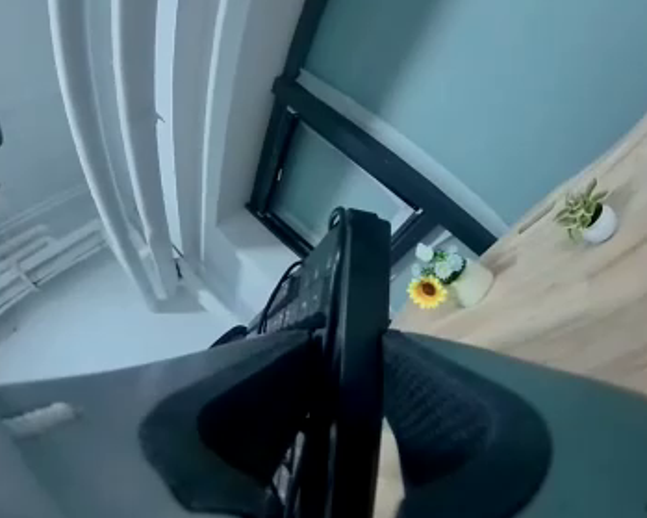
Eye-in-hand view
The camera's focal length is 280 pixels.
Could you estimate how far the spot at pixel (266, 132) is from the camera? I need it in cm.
The camera is 133.4 centimeters from the spot at pixel (266, 132).
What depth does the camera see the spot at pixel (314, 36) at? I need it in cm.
90.3 centimeters.
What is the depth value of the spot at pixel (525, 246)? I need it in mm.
Around 546 millimeters.
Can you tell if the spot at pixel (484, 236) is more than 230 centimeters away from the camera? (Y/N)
N
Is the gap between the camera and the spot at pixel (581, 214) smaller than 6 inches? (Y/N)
N
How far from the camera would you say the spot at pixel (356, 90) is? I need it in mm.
About 971 millimeters.
